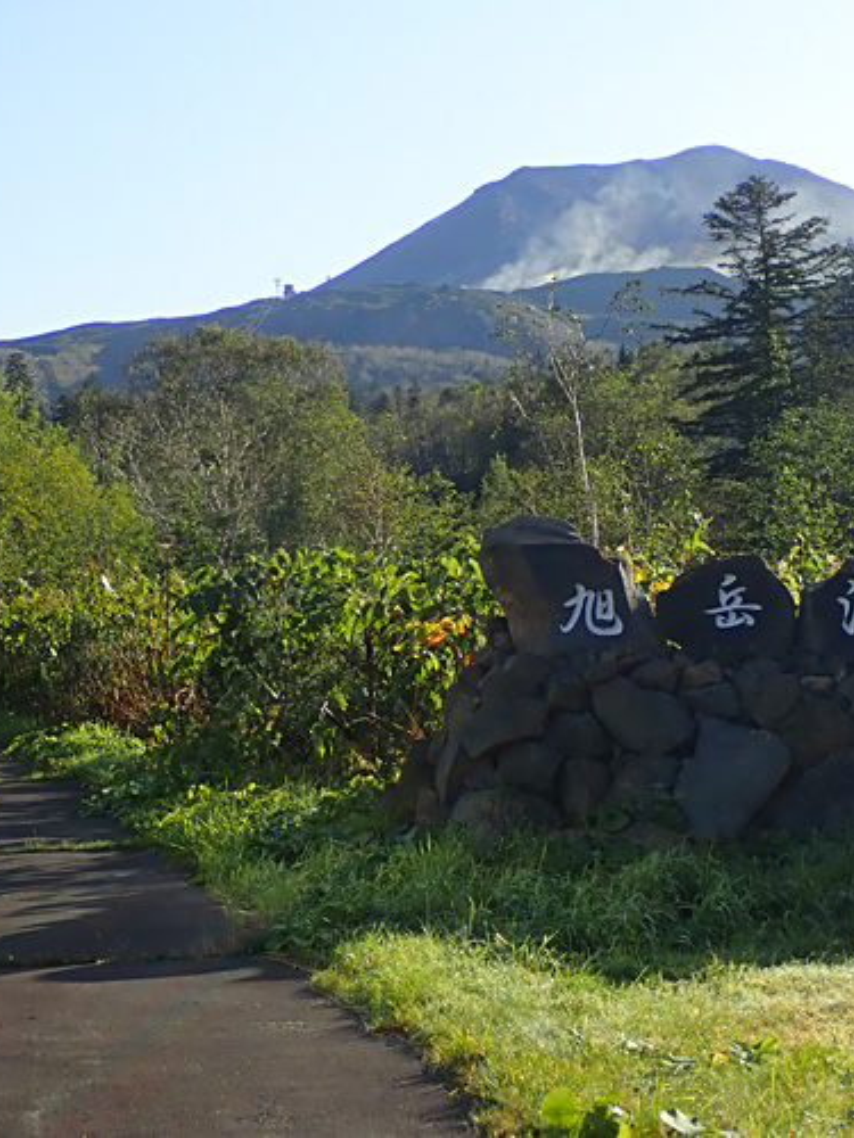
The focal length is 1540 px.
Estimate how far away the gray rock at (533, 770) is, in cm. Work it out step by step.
Edge pixels: (497, 766), (560, 766)
True size ≈ 33.5 cm
Size in the image = 560 - 497 = 63 px
Depth = focal length * true size / size in the image = 1540 * 33.5 / 63 = 818.9 cm
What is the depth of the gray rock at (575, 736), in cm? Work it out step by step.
Edge pixels: (544, 735), (612, 741)
True size ≈ 35.7 cm
Size in the image = sqrt((612 - 544)^2 + (741 - 735)^2) = 68 px
Depth = focal length * true size / size in the image = 1540 * 35.7 / 68 = 808.5 cm
